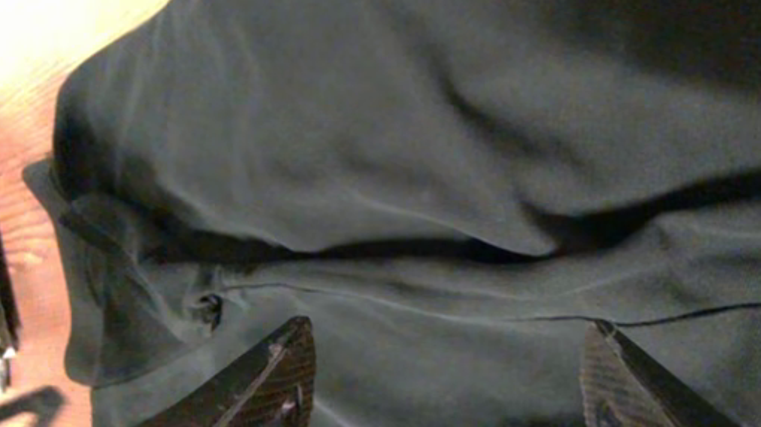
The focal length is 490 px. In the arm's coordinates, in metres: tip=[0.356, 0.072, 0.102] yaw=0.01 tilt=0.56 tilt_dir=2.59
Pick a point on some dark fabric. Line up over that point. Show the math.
Dark fabric: at (461, 132)
Going straight down, the gripper lands at: (573, 241)
Gap right in the image ≈ -0.046 m
Gap up in the image ≈ 0.039 m
Image right, in the arm's axes = (cos(yaw), sin(yaw)) = (cos(0.01), sin(0.01)) = (1.000, 0.010)
Image up, in the arm's axes = (-sin(yaw), cos(yaw)) = (-0.010, 1.000)
Move = gap right × image right + gap up × image up = -0.046 × (1.000, 0.010) + 0.039 × (-0.010, 1.000) = (-0.046, 0.039) m
Target = tip + move = (0.356, 0.072) + (-0.046, 0.039) = (0.310, 0.111) m
Distance to move = √((-0.046)² + 0.039²) = 0.060 m
Lined up before moving (within 0.02 m)? 0.060 ≥ 0.02, so no
